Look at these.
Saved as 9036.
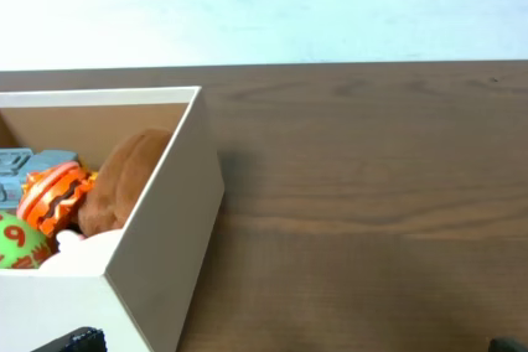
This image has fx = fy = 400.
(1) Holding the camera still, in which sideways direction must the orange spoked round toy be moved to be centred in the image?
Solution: right
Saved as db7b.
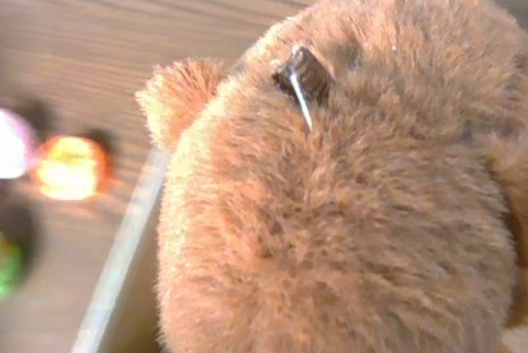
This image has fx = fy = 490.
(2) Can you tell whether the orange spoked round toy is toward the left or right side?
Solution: left
